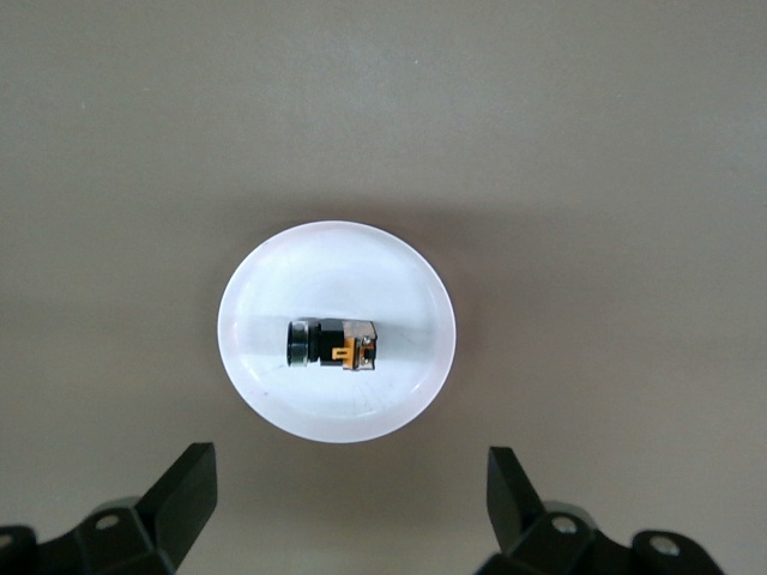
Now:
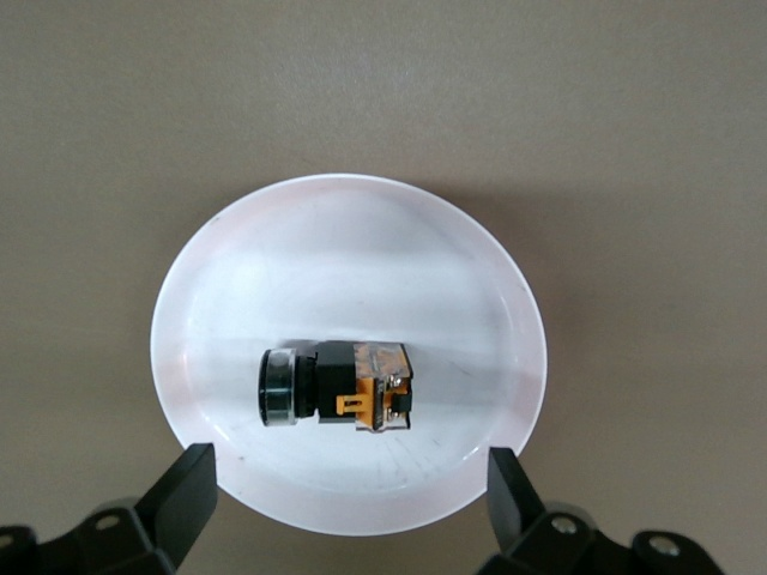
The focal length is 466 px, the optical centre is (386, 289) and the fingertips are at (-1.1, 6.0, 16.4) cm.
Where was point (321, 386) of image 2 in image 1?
[323, 342]
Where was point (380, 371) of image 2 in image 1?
[358, 334]
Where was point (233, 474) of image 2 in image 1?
[261, 403]
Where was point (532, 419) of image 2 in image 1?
[447, 370]
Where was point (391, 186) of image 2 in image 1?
[368, 229]
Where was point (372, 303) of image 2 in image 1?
[354, 296]
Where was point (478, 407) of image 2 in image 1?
[416, 363]
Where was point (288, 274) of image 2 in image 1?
[303, 277]
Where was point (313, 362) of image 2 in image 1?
[318, 329]
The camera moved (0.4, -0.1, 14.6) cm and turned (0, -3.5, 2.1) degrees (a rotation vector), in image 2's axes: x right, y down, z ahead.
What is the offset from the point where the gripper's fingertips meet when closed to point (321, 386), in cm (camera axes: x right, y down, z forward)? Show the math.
Match in image 1: (323, 342)
Lens distortion: small
With the camera's turn undone = (323, 342) rotated by (0, 3.5, -2.1) degrees = (354, 343)
Disparity in y = 343 - 386 = -43 px
Pixels from centre = 343 - 289 = 54 px
Depth = (focal length * move down - pixels from centre * move ahead) / disparity = (466 * (-0.1) - 54 * 14.6) / (-43) = (-46.6 - 788.4) / (-43) = -835 / (-43) = 19.4 cm
Right of the camera = (x - centre x) * depth / focal length = (321 - 386) * 19.4 / 466 = -2.7 cm
Down from the camera = (y - centre y) * depth / focal length = (386 - 289) * 19.4 / 466 = 4.0 cm
Offset = (right, down, depth) - fingertips = (-2.7, 4.0, 19.4) - (-1.1, 6.0, 16.4) = (-1.6, -2.0, 3.0) cm
Between the fingers? no
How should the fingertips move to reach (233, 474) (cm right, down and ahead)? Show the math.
Match in image 1: (261, 403)
Lens distortion: small
With the camera's turn undone = (261, 403) rotated by (0, 3.5, -2.1) degrees = (295, 405)
Disparity in y = 405 - 474 = -69 px
Pixels from centre = 405 - 289 = 116 px
Depth = (focal length * move down - pixels from centre * move ahead) / disparity = (466 * (-0.1) - 116 * 14.6) / (-69) = (-46.6 - 1693.6) / (-69) = -1740.2 / (-69) = 25.2 cm
Right of the camera ≈ -8.4 cm
Down from the camera ≈ 10.1 cm
Offset = (right, down, depth) - fingertips = (-8.4, 10.1, 25.2) - (-1.1, 6.0, 16.4) = (-7.3, 4.1, 8.8) cm
Between the fingers? no
